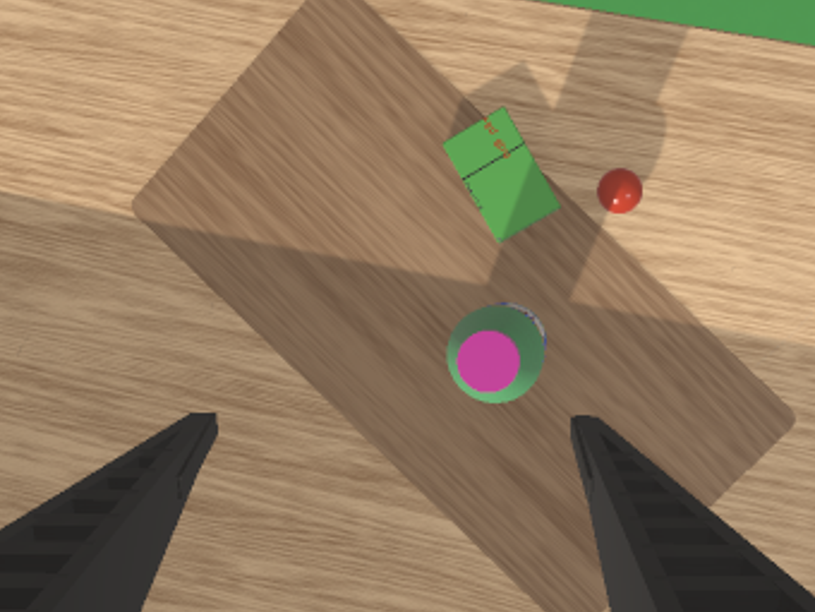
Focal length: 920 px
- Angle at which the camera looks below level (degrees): 80
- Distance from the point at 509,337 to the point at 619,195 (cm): 15.4
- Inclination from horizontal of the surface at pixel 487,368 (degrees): 0
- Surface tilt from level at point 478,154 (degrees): 0
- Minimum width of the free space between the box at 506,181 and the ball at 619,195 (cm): 2.3
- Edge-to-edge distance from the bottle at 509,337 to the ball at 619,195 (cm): 7.8
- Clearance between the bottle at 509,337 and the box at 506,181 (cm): 3.8
